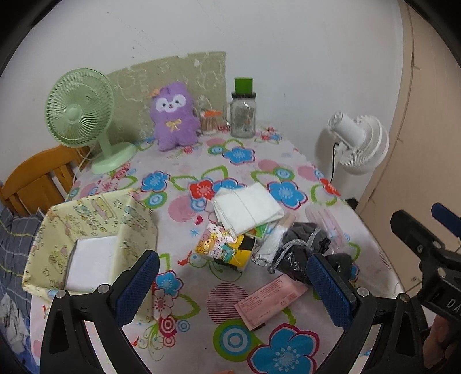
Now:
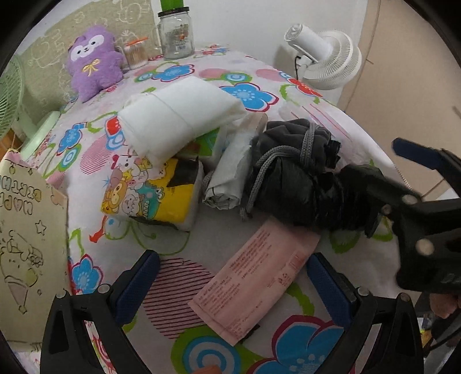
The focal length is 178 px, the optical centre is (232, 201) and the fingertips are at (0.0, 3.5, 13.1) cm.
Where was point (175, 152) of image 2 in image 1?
[244, 232]
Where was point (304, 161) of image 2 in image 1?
[307, 249]
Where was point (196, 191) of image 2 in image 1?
[251, 254]
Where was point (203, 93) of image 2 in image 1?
[264, 201]
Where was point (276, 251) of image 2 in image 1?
[282, 289]
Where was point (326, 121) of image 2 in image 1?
[329, 223]
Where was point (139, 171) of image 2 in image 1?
[221, 236]
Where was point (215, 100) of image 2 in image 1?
[269, 206]
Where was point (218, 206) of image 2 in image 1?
[259, 263]
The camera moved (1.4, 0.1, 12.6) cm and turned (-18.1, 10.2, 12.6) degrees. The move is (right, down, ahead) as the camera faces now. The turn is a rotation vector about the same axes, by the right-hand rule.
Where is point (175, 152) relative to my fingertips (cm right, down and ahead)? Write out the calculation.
Same point in image 1: (244, 232)
Lens distortion: too large to triangulate
Depth ≈ 11.4 cm
Right of the camera ≈ -3.9 cm
Down from the camera ≈ -3.4 cm
From the fingertips = (right, down, depth) − fingertips = (-3.9, -3.4, 11.4) − (0.0, 3.5, 13.1) = (-3.9, -6.9, -1.7) cm
Between the fingers? no
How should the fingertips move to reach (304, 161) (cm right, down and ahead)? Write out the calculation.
Same point in image 1: (307, 249)
Lens distortion: too large to triangulate
Depth ≈ 11.3 cm
Right of the camera ≈ 5.0 cm
Down from the camera ≈ -2.7 cm
From the fingertips = (right, down, depth) − fingertips = (5.0, -2.7, 11.3) − (0.0, 3.5, 13.1) = (5.0, -6.2, -1.8) cm
Between the fingers? no
